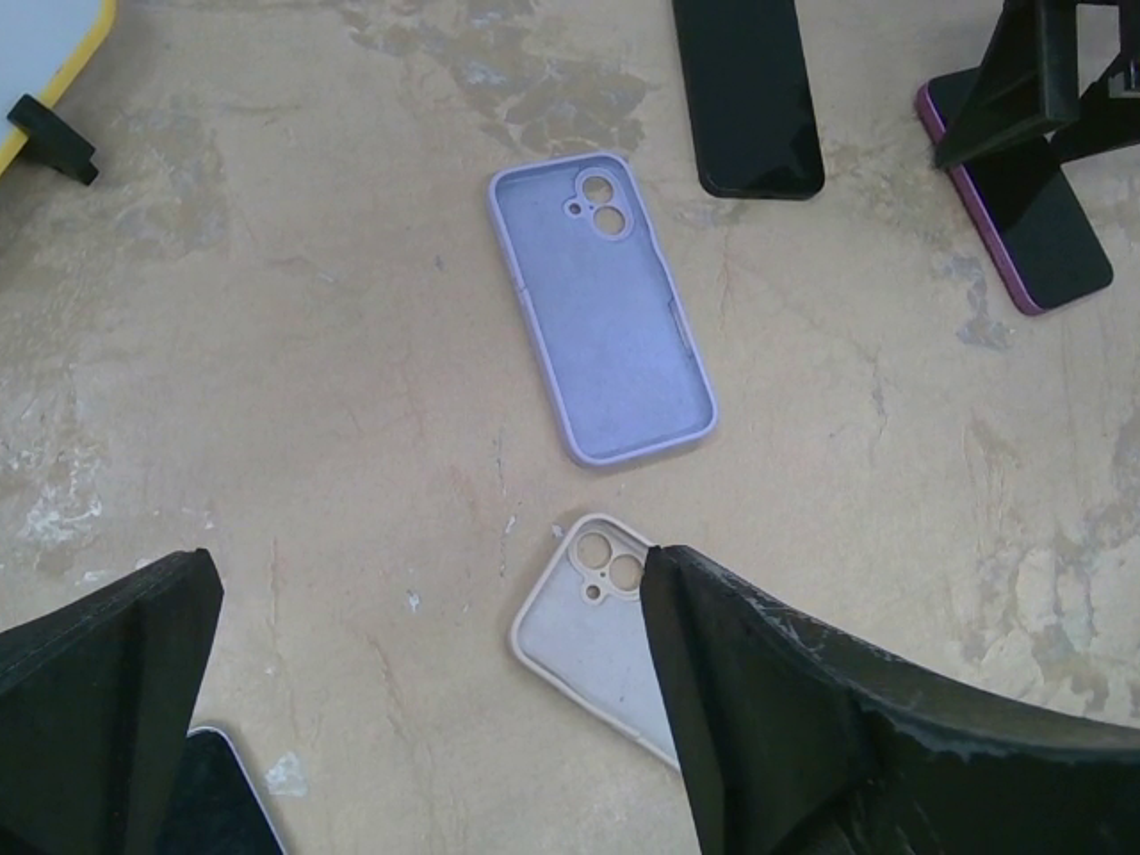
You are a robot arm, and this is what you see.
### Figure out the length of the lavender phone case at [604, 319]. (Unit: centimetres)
15.2 centimeters.

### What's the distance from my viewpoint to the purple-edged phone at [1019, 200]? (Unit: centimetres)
42.7 centimeters.

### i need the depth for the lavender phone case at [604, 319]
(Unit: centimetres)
36.9 centimeters.

